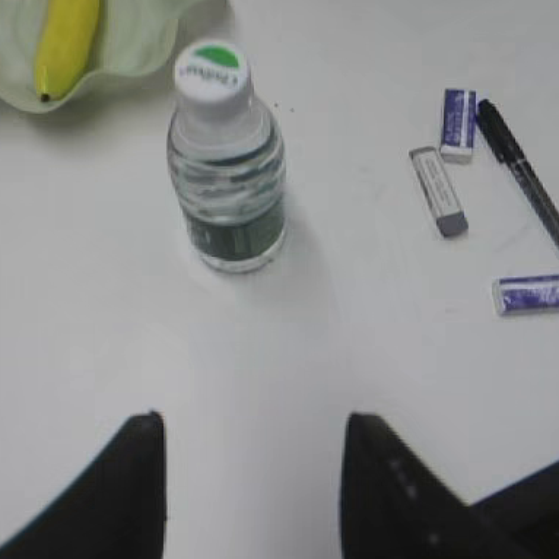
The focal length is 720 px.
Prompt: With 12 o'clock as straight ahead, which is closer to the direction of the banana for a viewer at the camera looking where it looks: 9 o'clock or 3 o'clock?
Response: 9 o'clock.

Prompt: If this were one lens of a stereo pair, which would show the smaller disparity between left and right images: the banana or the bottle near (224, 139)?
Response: The banana.

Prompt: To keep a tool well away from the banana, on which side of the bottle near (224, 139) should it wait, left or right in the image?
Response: Right.

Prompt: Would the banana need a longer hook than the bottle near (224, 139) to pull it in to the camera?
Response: Yes.

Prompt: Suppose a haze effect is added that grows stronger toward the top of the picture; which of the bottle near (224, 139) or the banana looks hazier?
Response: The banana.

